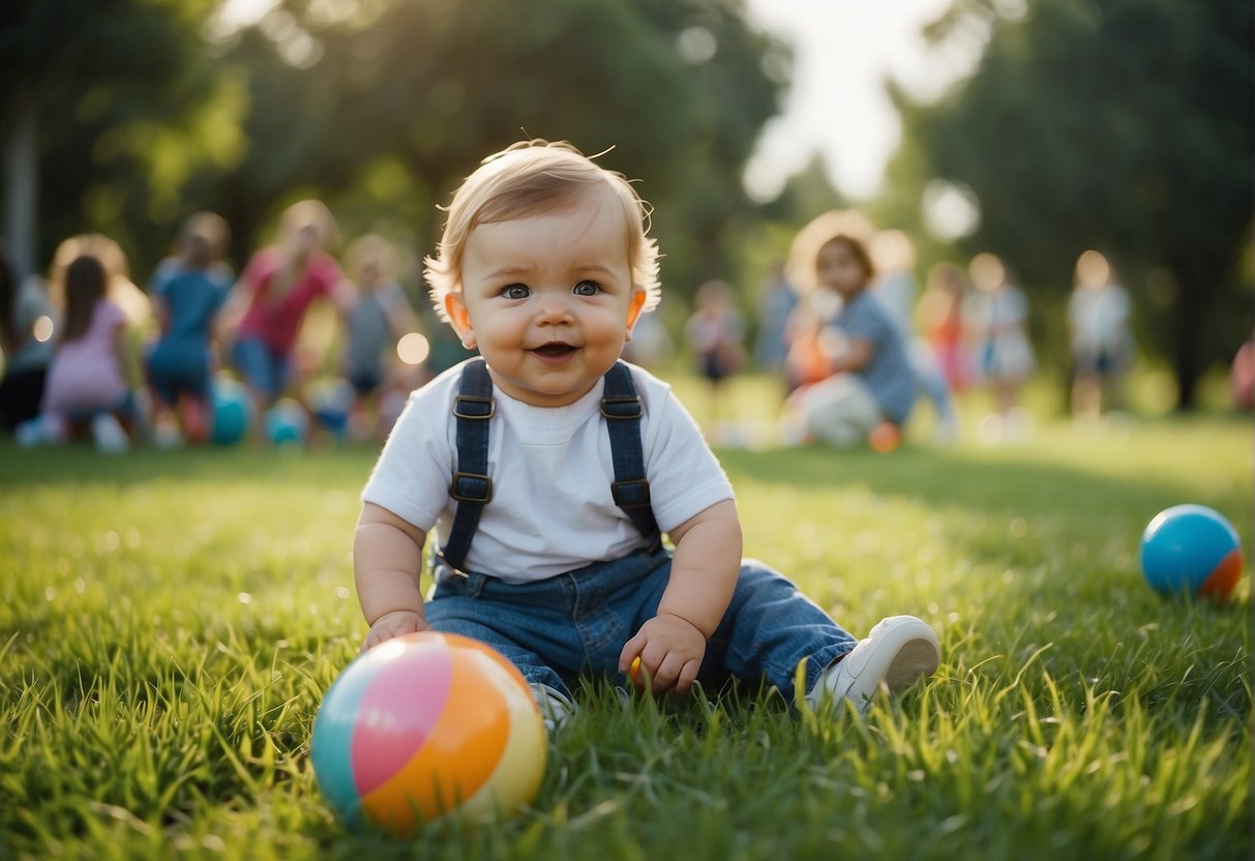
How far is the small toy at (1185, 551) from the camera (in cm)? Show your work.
Edges: (1139, 555), (1243, 555)
Physical size ≈ 32.9 cm
Size in pixels = 1243 - 1139 = 104 px
Focal length ≈ 1010 px
Distance from the camera = focal length * physical size / size in pixels = 1010 * 32.9 / 104 = 319.5 cm
